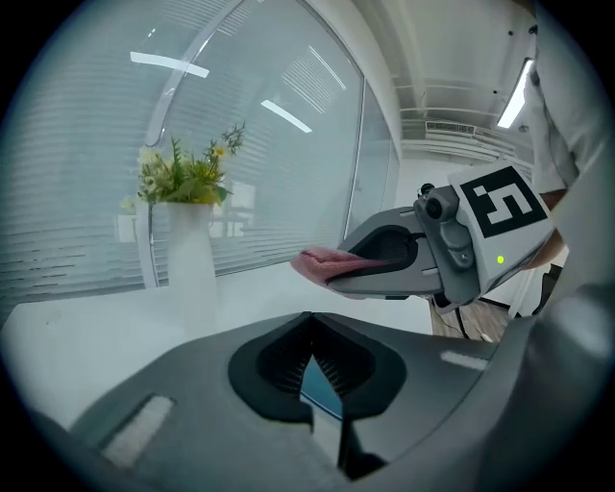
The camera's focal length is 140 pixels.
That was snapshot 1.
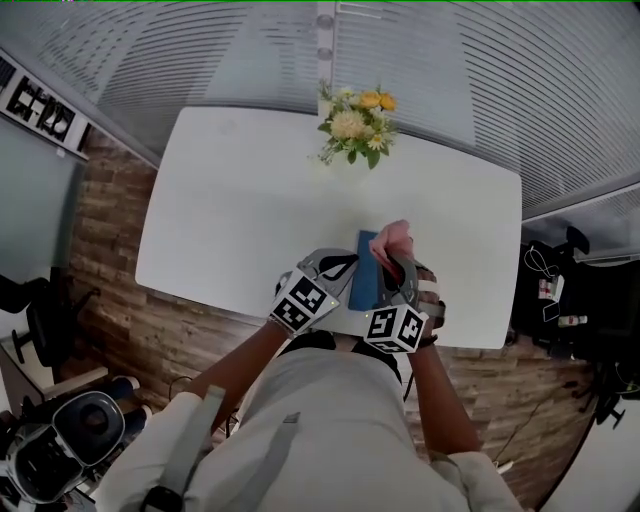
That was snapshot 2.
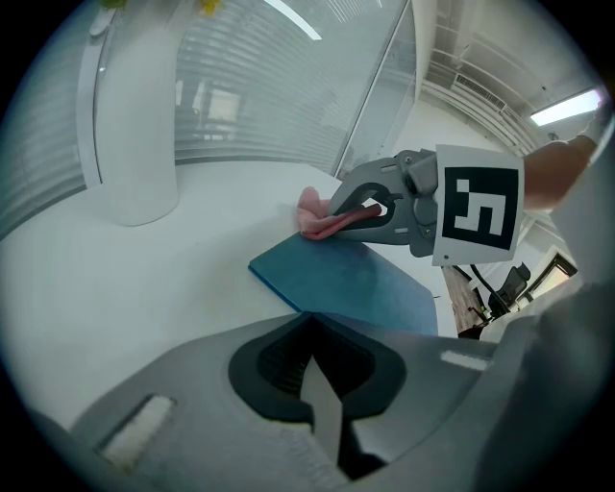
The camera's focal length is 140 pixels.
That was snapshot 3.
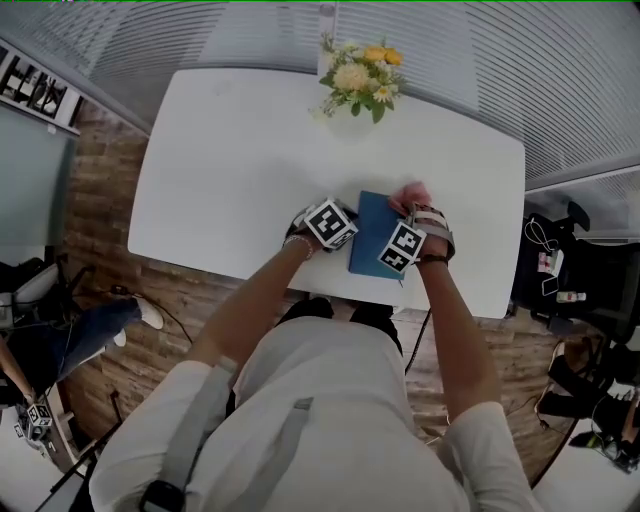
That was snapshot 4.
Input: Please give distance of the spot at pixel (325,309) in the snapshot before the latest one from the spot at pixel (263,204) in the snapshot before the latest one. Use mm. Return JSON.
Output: {"estimate_mm": 198}
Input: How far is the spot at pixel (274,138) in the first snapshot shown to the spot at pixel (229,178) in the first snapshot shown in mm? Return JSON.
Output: {"estimate_mm": 251}
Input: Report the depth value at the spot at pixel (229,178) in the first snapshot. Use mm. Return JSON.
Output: {"estimate_mm": 424}
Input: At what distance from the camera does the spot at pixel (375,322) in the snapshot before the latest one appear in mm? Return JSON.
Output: {"estimate_mm": 129}
